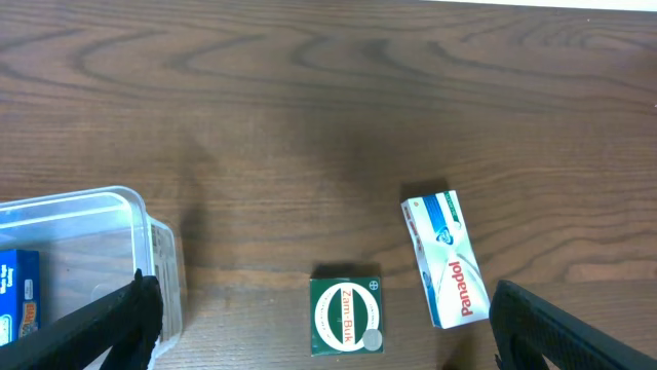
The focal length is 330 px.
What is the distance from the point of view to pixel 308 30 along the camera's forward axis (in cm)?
39.3

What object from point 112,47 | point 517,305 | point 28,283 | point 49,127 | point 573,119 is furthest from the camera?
point 573,119

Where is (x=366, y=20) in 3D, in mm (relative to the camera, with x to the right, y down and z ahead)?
(51, -199, 405)

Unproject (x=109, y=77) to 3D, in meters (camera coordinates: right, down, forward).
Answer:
(-0.232, -0.113, 0.354)

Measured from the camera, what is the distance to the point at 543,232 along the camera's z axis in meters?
0.352

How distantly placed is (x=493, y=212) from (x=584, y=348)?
31.9 centimetres

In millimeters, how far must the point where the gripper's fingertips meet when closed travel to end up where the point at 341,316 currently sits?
206

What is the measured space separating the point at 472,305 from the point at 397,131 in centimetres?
18.9

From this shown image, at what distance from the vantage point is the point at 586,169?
37.8 cm

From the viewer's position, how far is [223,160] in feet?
1.119

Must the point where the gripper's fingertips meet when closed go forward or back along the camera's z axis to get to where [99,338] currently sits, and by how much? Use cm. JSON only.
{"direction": "back", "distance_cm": 2.4}

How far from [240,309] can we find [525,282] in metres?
0.283

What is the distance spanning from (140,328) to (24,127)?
0.365 m

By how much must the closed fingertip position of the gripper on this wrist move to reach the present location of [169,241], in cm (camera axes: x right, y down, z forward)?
(-13.2, 1.4, 18.7)

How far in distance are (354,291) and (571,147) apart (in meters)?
0.308

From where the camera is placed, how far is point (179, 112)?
350 millimetres

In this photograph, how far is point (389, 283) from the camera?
0.323m

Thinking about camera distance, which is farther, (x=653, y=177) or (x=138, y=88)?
(x=653, y=177)

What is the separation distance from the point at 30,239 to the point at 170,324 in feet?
0.480

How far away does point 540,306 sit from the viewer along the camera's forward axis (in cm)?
7.6

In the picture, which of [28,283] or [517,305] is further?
[28,283]

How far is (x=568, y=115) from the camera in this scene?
1.298ft

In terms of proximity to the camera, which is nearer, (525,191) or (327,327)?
(327,327)

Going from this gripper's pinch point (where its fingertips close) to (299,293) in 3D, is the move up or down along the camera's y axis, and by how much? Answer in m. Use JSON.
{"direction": "down", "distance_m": 0.068}

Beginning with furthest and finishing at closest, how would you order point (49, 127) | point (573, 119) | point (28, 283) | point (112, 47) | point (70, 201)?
point (573, 119) > point (112, 47) > point (49, 127) > point (28, 283) > point (70, 201)

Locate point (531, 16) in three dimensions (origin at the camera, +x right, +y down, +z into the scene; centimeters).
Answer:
(26.9, -21.8, 43.2)

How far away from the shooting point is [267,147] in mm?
349
